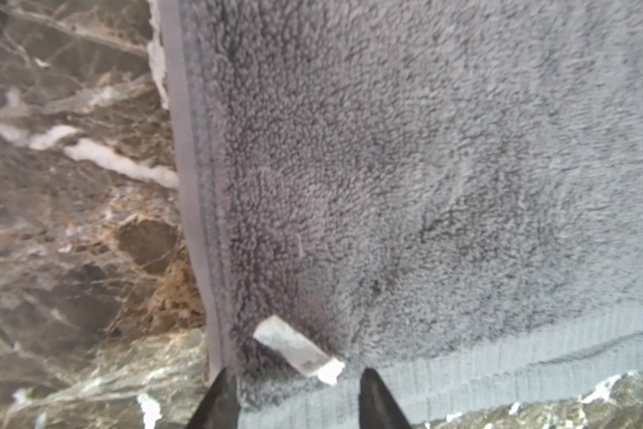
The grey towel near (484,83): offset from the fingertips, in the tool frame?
55 millimetres to the right / 69 millimetres up / 38 millimetres forward

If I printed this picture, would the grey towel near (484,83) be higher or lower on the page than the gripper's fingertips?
higher

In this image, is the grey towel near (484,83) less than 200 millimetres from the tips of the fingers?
yep

